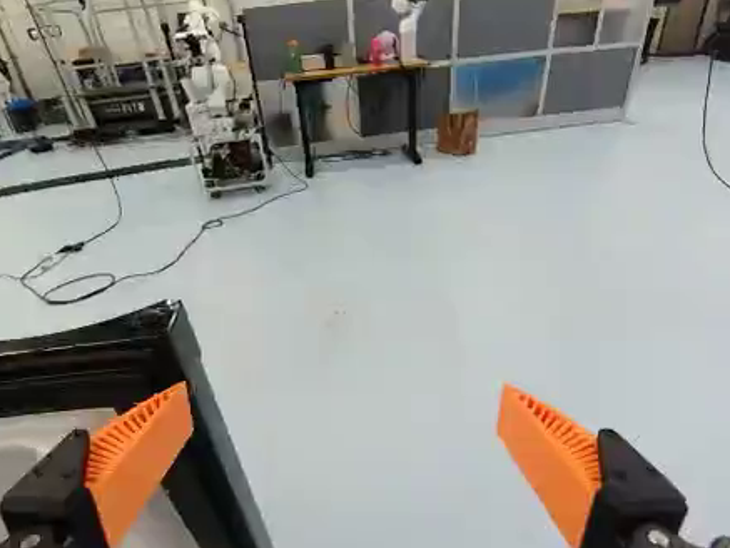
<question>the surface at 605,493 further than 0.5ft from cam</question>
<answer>nope</answer>
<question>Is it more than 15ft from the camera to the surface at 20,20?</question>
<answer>yep</answer>
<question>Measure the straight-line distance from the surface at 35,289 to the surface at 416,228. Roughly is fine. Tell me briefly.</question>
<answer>Best guess: 7ft.</answer>
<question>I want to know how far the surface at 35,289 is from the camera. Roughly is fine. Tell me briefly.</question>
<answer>Maybe 6ft.</answer>
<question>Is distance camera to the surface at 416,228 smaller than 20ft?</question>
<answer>yep</answer>
